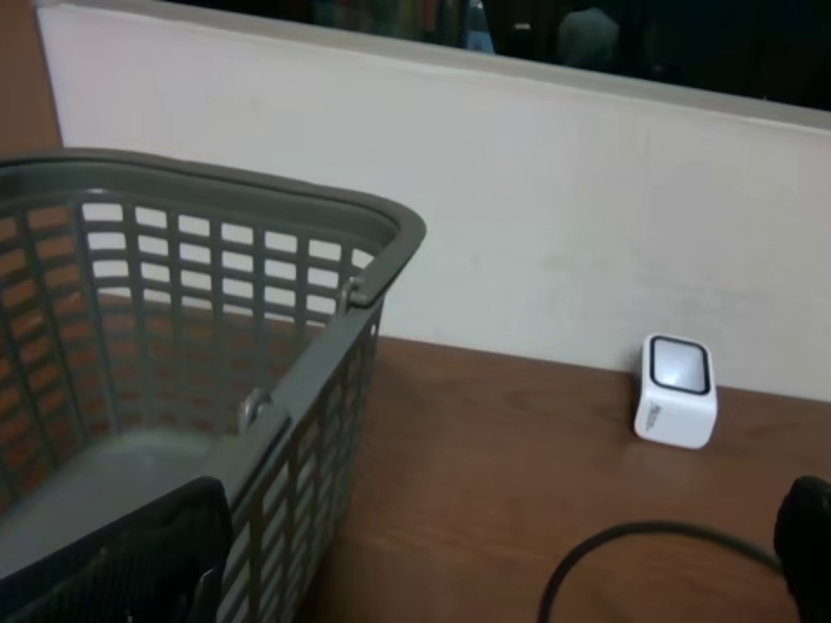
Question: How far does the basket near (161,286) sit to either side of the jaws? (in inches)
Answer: Something like 10.6 in left.

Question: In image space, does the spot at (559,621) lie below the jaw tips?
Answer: Yes.

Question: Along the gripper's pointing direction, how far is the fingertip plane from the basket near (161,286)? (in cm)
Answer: 34.2 cm in the pointing direction.

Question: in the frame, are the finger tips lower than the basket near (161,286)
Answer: Yes.

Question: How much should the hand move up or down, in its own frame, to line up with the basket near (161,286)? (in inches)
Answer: You'd move 4.2 in down.

